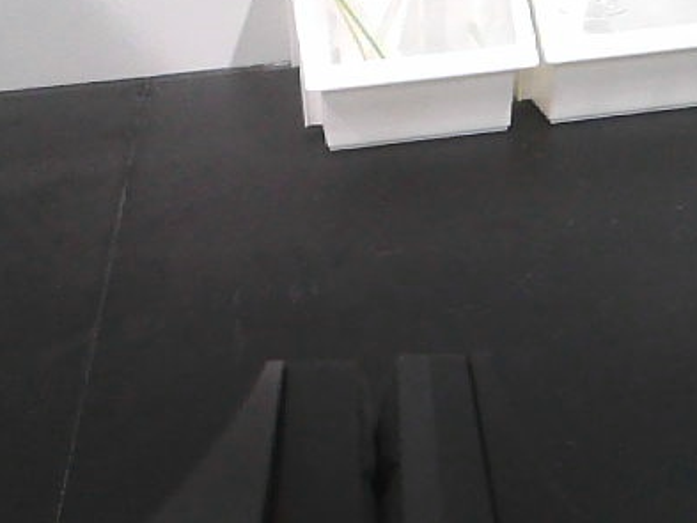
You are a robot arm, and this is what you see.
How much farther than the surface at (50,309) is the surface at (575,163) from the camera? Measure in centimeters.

9.9 cm

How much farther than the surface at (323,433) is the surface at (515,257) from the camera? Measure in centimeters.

36.9 cm

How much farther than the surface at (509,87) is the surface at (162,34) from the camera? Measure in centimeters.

17.2 cm

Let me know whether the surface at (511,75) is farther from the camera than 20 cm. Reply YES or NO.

YES

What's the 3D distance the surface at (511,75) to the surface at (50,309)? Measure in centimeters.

32.7 cm

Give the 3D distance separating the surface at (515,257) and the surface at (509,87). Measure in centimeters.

16.9 cm

